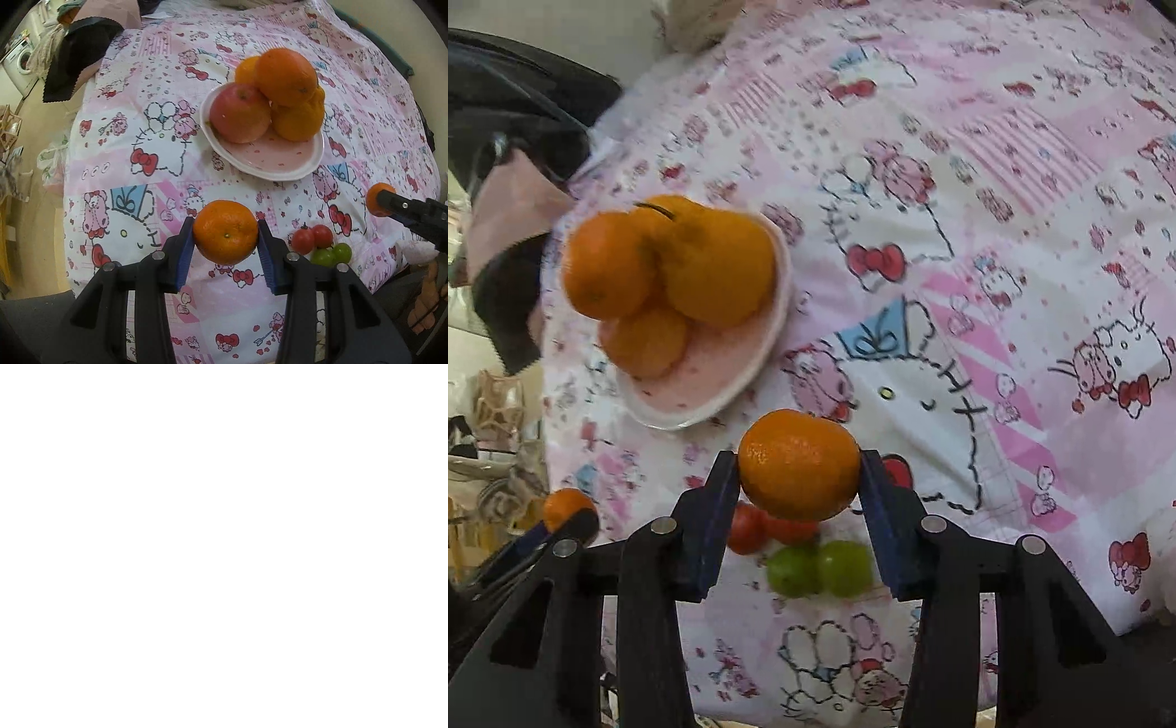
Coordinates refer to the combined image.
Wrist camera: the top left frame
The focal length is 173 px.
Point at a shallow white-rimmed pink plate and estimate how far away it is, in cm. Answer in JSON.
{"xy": [283, 171], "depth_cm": 22.5}
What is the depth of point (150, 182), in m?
0.195
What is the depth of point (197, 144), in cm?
22.6
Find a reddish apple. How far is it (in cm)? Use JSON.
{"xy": [239, 115], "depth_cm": 19.1}
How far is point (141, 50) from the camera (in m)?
0.297
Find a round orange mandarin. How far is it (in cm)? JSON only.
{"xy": [225, 232], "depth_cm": 9.7}
